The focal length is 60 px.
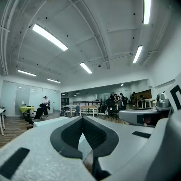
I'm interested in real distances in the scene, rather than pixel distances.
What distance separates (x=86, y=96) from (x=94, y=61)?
153.98 inches

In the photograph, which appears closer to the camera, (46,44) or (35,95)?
(46,44)

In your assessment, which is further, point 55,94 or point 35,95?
point 55,94

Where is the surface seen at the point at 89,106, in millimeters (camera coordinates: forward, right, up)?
(3734, -37, -1080)

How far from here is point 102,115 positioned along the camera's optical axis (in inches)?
146.95

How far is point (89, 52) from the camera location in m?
2.699

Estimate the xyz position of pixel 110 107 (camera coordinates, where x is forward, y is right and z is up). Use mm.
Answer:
(3359, 1241, -1043)

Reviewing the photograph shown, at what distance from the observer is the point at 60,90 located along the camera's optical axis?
5.847 metres

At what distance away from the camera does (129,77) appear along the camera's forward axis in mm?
3628

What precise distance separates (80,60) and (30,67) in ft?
12.327

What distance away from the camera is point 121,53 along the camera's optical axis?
2653mm

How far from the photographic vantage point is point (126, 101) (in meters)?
2.896

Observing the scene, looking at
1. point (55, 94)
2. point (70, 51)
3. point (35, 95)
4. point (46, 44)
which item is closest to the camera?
point (46, 44)

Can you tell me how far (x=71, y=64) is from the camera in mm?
3586

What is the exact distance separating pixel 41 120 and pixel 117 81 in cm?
446.8

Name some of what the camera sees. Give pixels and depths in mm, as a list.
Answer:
- tablecloth (48,121): 919 mm

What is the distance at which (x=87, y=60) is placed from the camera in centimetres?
334.7

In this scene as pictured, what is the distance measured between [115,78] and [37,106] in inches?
254.73
